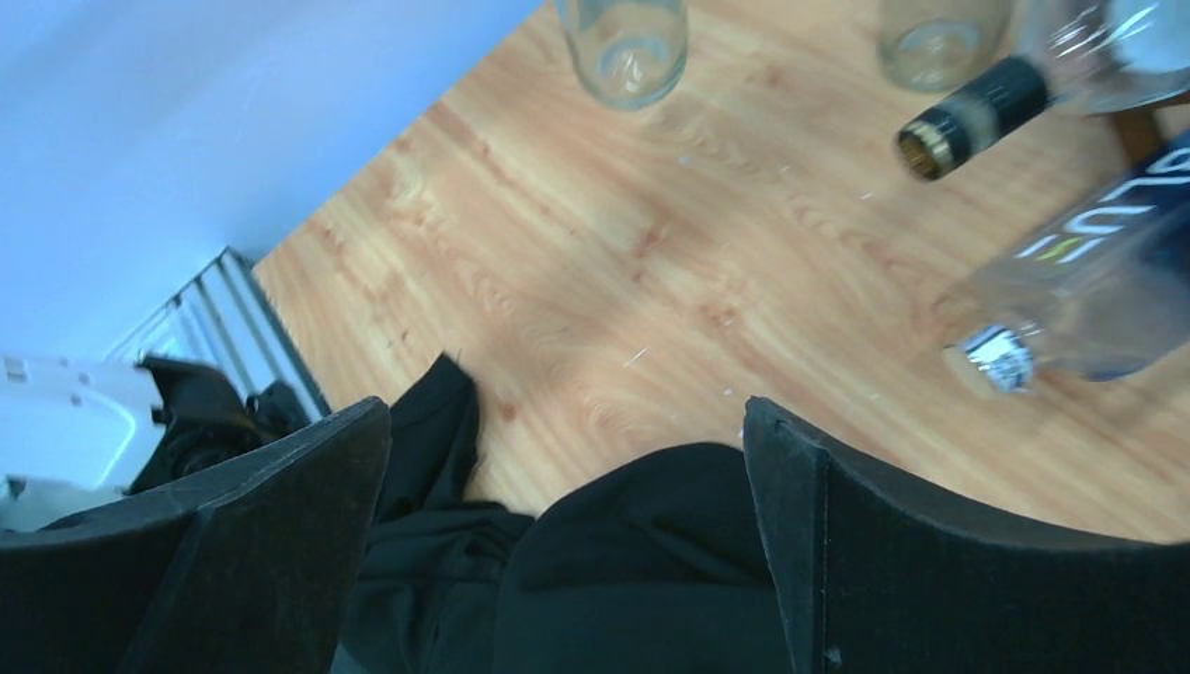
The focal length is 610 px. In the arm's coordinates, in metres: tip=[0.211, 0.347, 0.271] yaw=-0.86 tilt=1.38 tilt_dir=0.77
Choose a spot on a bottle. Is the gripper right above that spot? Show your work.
Bottle: pixel (1084, 291)
Where the gripper would land: (703, 551)
Error right in the image ≈ 0.186 m
Error up in the image ≈ 0.088 m
Image right, in the arm's axes = (cos(yaw), sin(yaw)) = (cos(-0.86), sin(-0.86)) = (0.652, -0.758)
Image up, in the arm's axes = (-sin(yaw), cos(yaw)) = (0.758, 0.652)
Move = error right × image right + error up × image up = 0.186 × (0.652, -0.758) + 0.088 × (0.758, 0.652) = (0.188, -0.084) m
Target = tip + move = (0.211, 0.347) + (0.188, -0.084) = (0.399, 0.263) m
Length of the move = √(0.188² + (-0.084)²) = 0.206 m
Lined up (within 0.02 m)? 0.206 ≥ 0.02, so no
